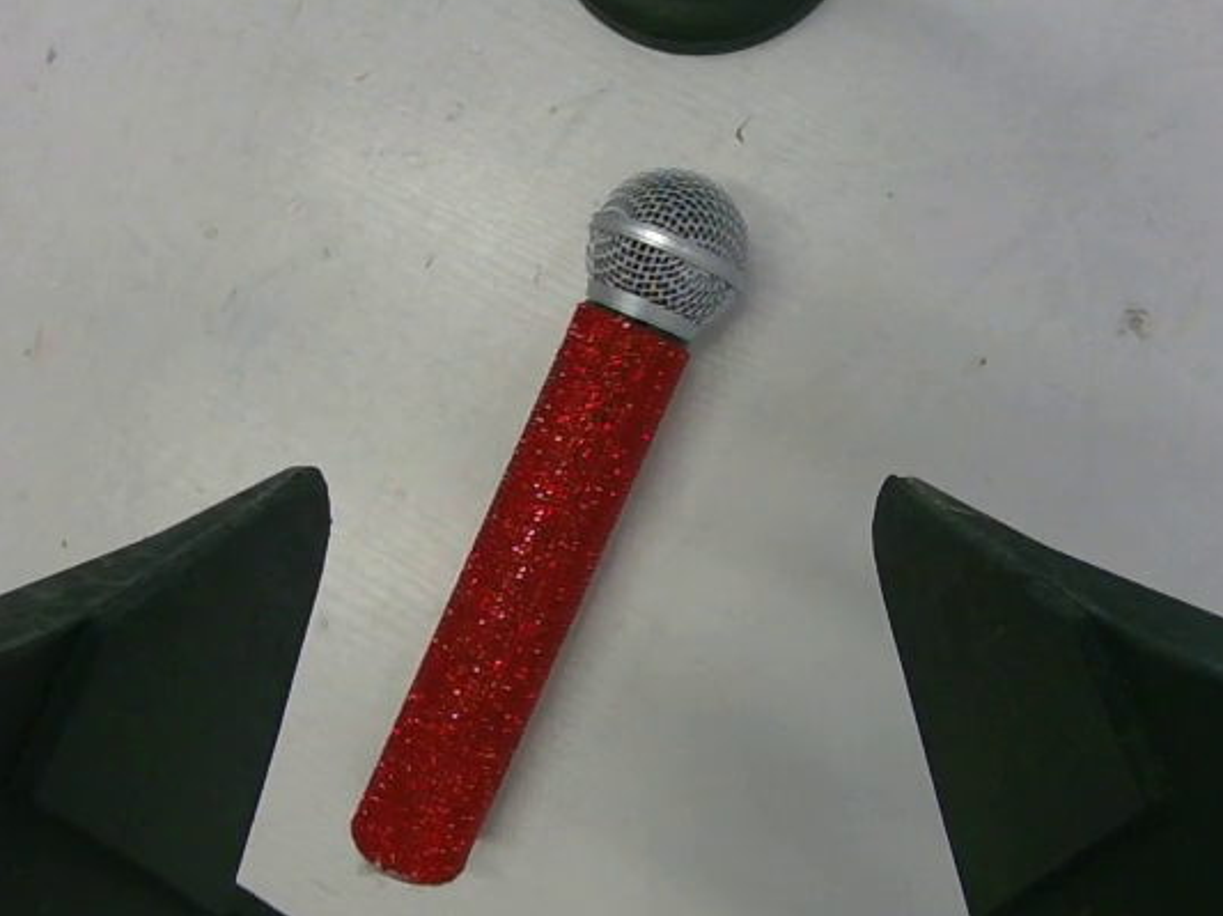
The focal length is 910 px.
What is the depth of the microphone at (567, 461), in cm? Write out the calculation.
Physical size ≈ 22.9 cm
Endpoints: (374, 865), (704, 177)
Size in the image = √((704 − 374)² + (865 − 177)²) = 763 px
Depth = focal length × physical size / size in the image = 910 × 22.9 / 763 = 27.3 cm
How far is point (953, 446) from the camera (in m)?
0.298
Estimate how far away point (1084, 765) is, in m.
0.086
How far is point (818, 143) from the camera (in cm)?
30.7
